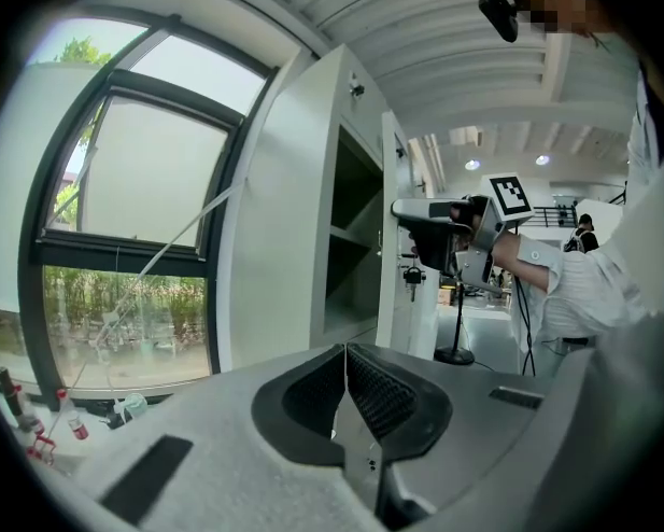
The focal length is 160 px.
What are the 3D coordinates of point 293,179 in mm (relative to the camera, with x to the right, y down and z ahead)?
(-80, -176, 304)

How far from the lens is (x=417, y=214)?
0.19 meters

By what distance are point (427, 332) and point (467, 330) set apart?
6.917 feet

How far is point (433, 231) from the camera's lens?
0.724 feet

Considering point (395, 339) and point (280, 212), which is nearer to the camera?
point (280, 212)

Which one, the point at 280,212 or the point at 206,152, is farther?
the point at 206,152

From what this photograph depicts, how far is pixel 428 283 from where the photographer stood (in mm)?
913

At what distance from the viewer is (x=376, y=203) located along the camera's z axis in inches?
19.83

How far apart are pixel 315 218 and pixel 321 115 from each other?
249mm

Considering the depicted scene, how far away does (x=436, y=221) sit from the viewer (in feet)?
0.59

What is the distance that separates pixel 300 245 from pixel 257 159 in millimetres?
456

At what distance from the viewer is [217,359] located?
663 mm

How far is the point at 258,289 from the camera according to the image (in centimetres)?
35.3

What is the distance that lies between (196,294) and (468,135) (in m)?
6.48

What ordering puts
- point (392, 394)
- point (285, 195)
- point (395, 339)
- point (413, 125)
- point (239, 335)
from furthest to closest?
point (413, 125) → point (395, 339) → point (239, 335) → point (285, 195) → point (392, 394)

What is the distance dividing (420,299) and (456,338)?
0.95 m

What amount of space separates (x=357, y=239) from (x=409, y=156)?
671 millimetres

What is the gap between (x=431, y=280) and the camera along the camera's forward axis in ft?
2.99

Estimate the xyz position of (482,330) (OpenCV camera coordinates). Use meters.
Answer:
(2.450, 1.064, 1.958)

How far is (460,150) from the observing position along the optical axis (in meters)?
3.62

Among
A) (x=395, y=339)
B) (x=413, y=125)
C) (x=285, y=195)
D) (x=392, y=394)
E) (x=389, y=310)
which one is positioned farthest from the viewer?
(x=413, y=125)

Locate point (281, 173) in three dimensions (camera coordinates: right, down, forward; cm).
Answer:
(-11.9, -21.4, 34.2)

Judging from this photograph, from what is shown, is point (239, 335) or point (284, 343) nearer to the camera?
point (284, 343)
